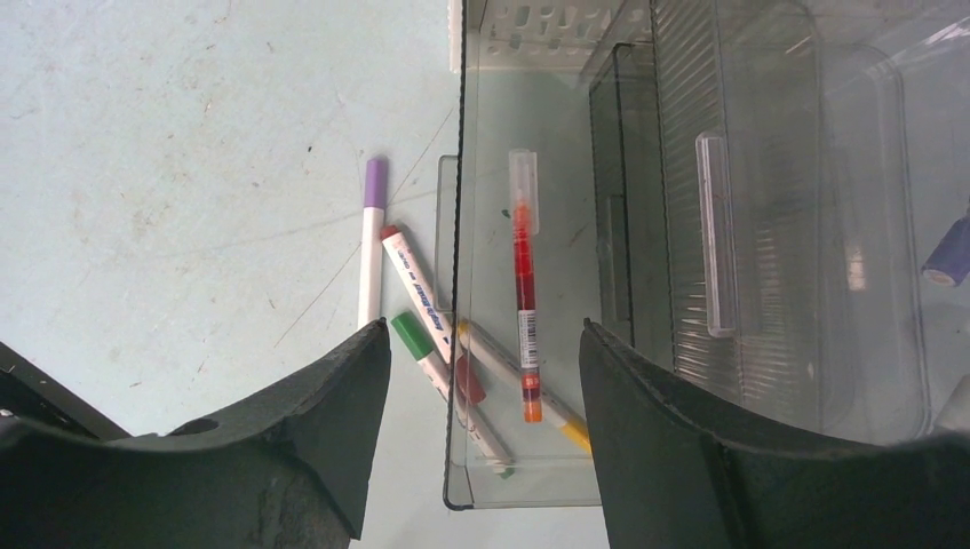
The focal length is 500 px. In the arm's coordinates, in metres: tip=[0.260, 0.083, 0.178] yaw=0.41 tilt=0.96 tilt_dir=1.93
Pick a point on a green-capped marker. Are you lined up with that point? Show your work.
Green-capped marker: pixel (418, 349)
Spot straight below the gripper: (466, 319)
Offset right in the picture: about -0.030 m
Offset up in the picture: about -0.019 m
Picture right, in the arm's axes = (cos(yaw), sin(yaw)) = (cos(0.41), sin(0.41)) = (0.917, 0.399)
Picture up, in the arm's axes = (-sin(yaw), cos(yaw)) = (-0.399, 0.917)
Move = offset right * picture right + offset up * picture up = -0.030 * (0.917, 0.399) + (-0.019) * (-0.399, 0.917) = (-0.020, -0.029) m
Goal = tip + move = (0.260, 0.083) + (-0.020, -0.029) = (0.240, 0.054) m
Length of the move = sqrt((-0.020)^2 + (-0.029)^2) = 0.035 m
Lined up (within 0.02 m)? 0.035 >= 0.02, so no
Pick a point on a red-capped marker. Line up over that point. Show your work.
Red-capped marker: pixel (406, 275)
Spot straight below the gripper: (466, 319)
Offset right in the picture: about -0.037 m
Offset up in the picture: about 0.027 m
Picture right, in the arm's axes = (cos(yaw), sin(yaw)) = (cos(0.41), sin(0.41)) = (0.917, 0.399)
Picture up, in the arm's axes = (-sin(yaw), cos(yaw)) = (-0.399, 0.917)
Move = offset right * picture right + offset up * picture up = -0.037 * (0.917, 0.399) + 0.027 * (-0.399, 0.917) = (-0.045, 0.010) m
Goal = tip + move = (0.260, 0.083) + (-0.045, 0.010) = (0.215, 0.093) m
Length of the move = sqrt((-0.045)^2 + 0.010^2) = 0.046 m
Lined up to begin with (within 0.02 m)? 0.046 >= 0.02, so no
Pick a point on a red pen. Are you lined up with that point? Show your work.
Red pen: pixel (524, 308)
Spot straight below the gripper: (466, 319)
Offset right in the picture: about 0.027 m
Offset up in the picture: about 0.007 m
Picture right, in the arm's axes = (cos(yaw), sin(yaw)) = (cos(0.41), sin(0.41)) = (0.917, 0.399)
Picture up, in the arm's axes = (-sin(yaw), cos(yaw)) = (-0.399, 0.917)
Move = offset right * picture right + offset up * picture up = 0.027 * (0.917, 0.399) + 0.007 * (-0.399, 0.917) = (0.022, 0.017) m
Goal = tip + move = (0.260, 0.083) + (0.022, 0.017) = (0.282, 0.100) m
Length of the move = sqrt(0.022^2 + 0.017^2) = 0.028 m
Lined up (within 0.02 m)? 0.028 >= 0.02, so no
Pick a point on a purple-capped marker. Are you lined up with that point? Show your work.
Purple-capped marker: pixel (370, 247)
Spot straight below the gripper: (466, 319)
Offset right in the picture: about -0.061 m
Offset up in the picture: about 0.044 m
Picture right, in the arm's axes = (cos(yaw), sin(yaw)) = (cos(0.41), sin(0.41)) = (0.917, 0.399)
Picture up, in the arm's axes = (-sin(yaw), cos(yaw)) = (-0.399, 0.917)
Move = offset right * picture right + offset up * picture up = -0.061 * (0.917, 0.399) + 0.044 * (-0.399, 0.917) = (-0.073, 0.016) m
Goal = tip + move = (0.260, 0.083) + (-0.073, 0.016) = (0.187, 0.099) m
Length of the move = sqrt((-0.073)^2 + 0.016^2) = 0.075 m
Lined up (within 0.02 m)? 0.075 >= 0.02, so no
